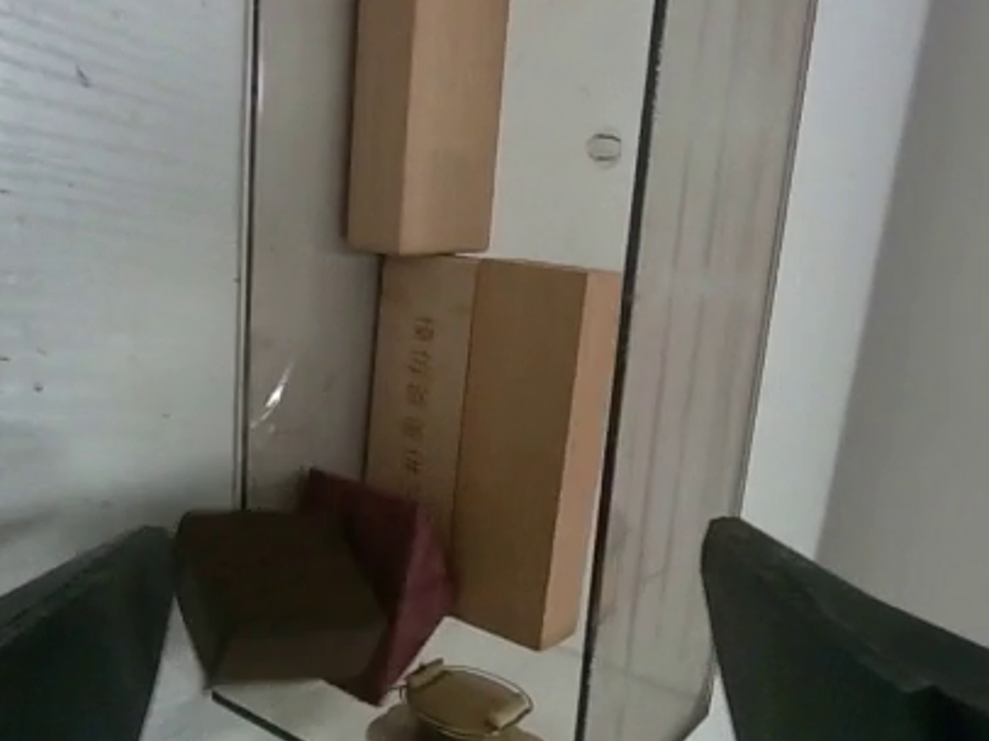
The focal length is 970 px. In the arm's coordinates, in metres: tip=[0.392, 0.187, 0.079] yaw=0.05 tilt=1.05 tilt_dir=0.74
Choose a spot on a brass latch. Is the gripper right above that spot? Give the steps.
Brass latch: at (466, 737)
Where the gripper would land: (214, 476)
Gap right in the picture ≈ 0.021 m
Gap up in the picture ≈ -0.052 m
Picture right, in the arm's axes = (cos(yaw), sin(yaw)) = (cos(0.05), sin(0.05)) = (0.999, 0.050)
Picture up, in the arm's axes = (-sin(yaw), cos(yaw)) = (-0.050, 0.999)
Move = gap right × picture right + gap up × picture up = 0.021 × (0.999, 0.050) + (-0.052) × (-0.050, 0.999) = (0.024, -0.051) m
New position = tip + move = (0.392, 0.187) + (0.024, -0.051) = (0.416, 0.136) m
Distance to move = √(0.024² + (-0.051)²) = 0.056 m
Lined up (within 0.02 m)? 0.056 ≥ 0.02, so no
